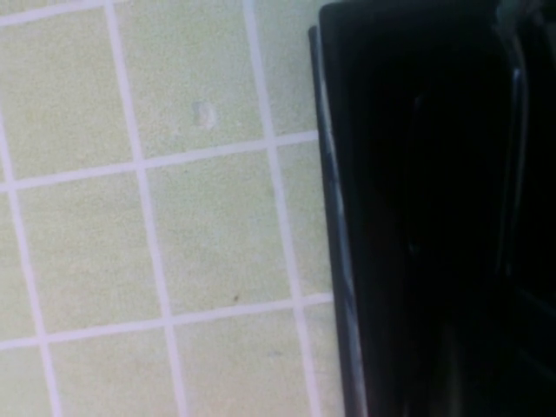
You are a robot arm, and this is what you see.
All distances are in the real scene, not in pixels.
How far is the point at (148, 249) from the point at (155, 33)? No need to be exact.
7 centimeters
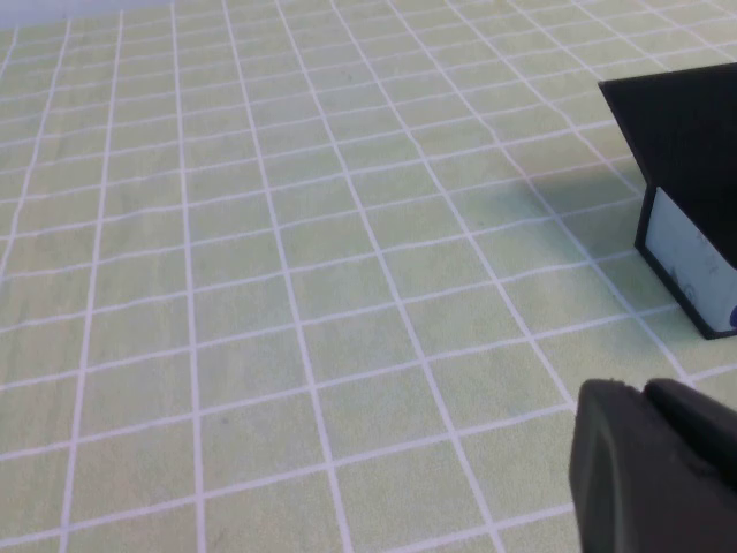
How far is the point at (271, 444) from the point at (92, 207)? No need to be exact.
23 centimeters
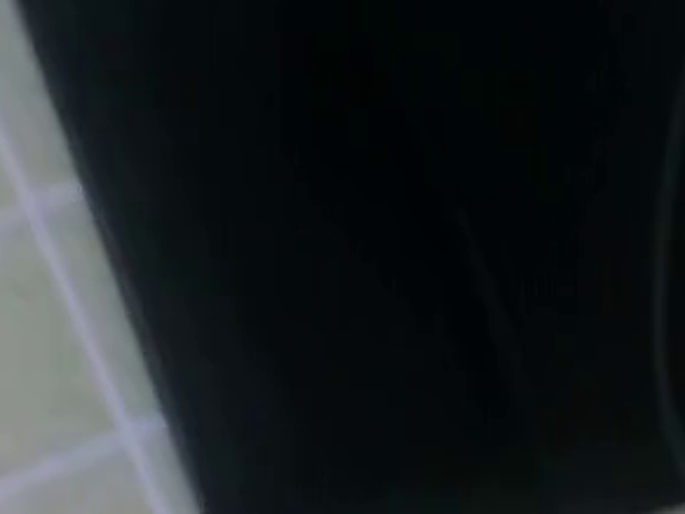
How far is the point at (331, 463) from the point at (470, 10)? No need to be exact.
10 centimeters
